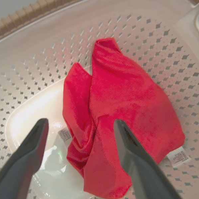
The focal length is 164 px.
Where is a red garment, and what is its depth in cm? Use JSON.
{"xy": [129, 106], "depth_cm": 22.1}
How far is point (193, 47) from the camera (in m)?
0.188
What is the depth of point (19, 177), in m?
0.069
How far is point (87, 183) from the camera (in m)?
0.229
